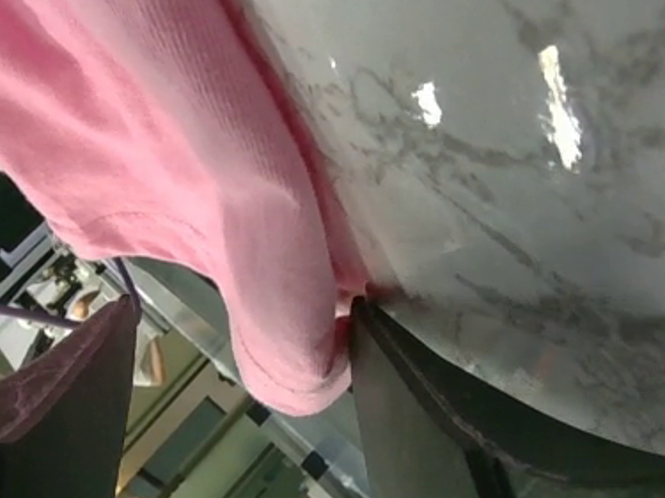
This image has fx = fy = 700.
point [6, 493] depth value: 0.064 meters
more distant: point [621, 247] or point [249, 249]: point [249, 249]
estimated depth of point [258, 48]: 0.088 meters
